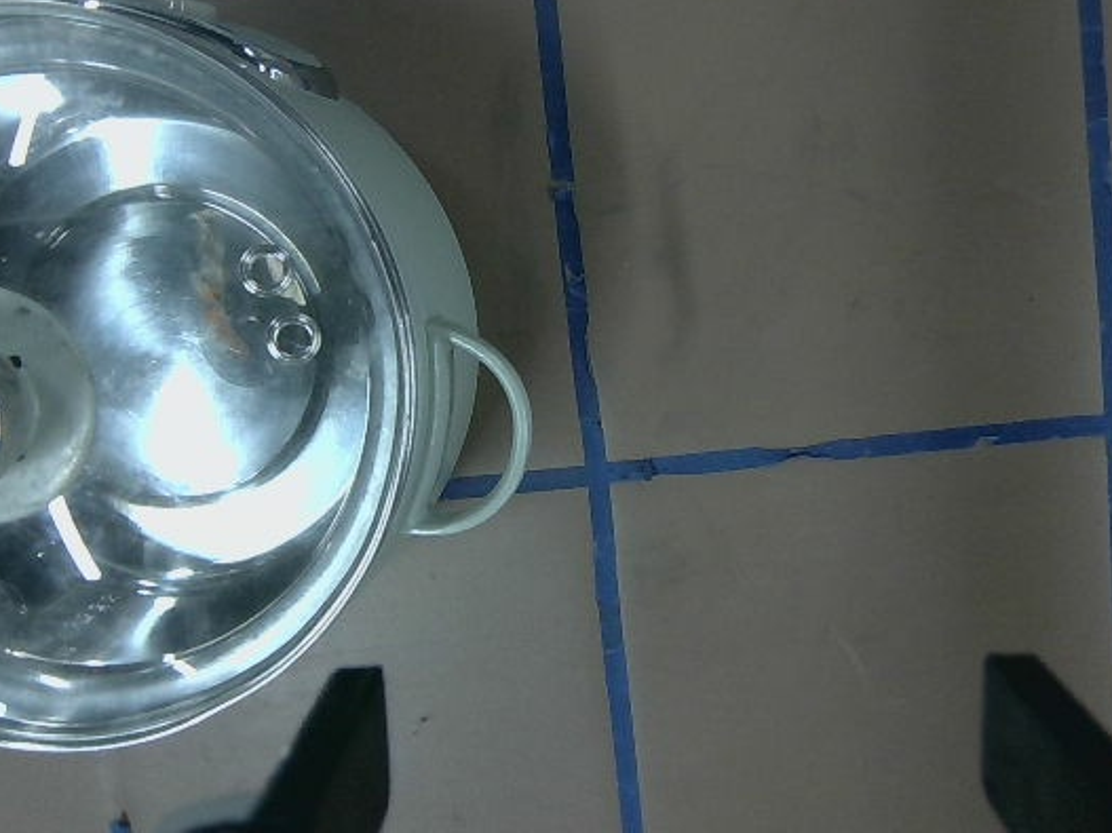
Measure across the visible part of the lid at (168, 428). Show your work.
True size: about 23.0 cm
Opposite edges: (168, 26), (168, 730)
Apparent size = 730 - 26 = 704 px
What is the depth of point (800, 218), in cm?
43.4
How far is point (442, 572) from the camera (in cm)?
45.2
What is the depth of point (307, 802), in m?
0.110
